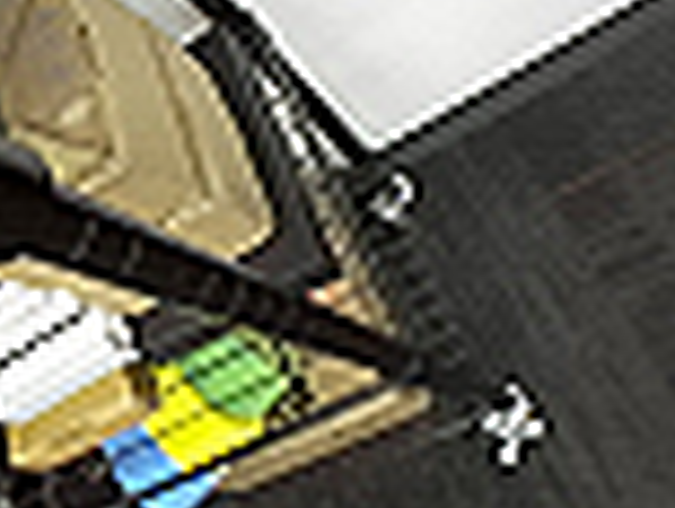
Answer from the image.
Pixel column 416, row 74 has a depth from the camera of 115.7 centimetres.
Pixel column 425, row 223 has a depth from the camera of 122.2 centimetres.
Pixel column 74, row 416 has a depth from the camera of 58.9 centimetres.
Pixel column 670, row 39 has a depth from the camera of 117.5 centimetres.
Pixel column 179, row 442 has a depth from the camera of 74.1 centimetres.
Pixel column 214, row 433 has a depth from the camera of 75.0 centimetres.
